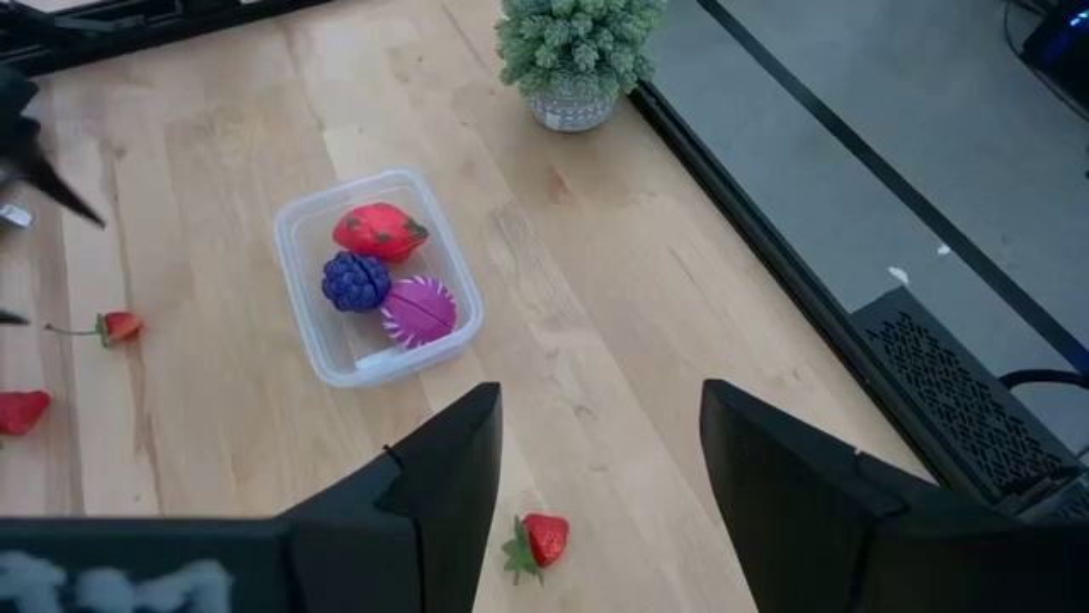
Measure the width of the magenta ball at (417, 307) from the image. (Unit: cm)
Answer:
5.1
